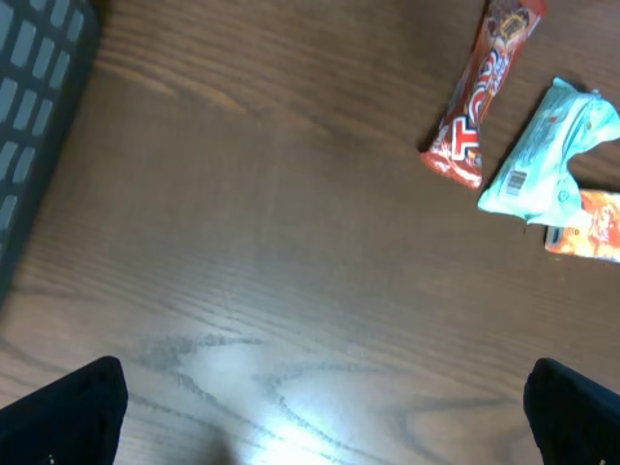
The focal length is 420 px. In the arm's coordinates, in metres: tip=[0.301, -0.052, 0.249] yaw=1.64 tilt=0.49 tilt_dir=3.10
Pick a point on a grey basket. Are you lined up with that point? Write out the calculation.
Grey basket: at (1, 52)
Spot straight below the gripper: (305, 281)
Error right in the picture ~ -0.177 m
Error up in the picture ~ 0.139 m
Picture right, in the arm's axes = (cos(yaw), sin(yaw)) = (cos(1.64), sin(1.64)) = (-0.069, 0.998)
Picture up, in the arm's axes = (-sin(yaw), cos(yaw)) = (-0.998, -0.069)
Move = error right * picture right + error up * picture up = -0.177 * (-0.069, 0.998) + 0.139 * (-0.998, -0.069) = (-0.127, -0.186) m
Target = tip + move = (0.301, -0.052) + (-0.127, -0.186) = (0.174, -0.238) m
Distance to move = sqrt((-0.127)**2 + (-0.186)**2) = 0.225 m
Lined up (within 0.02 m)? 0.225 >= 0.02, so no
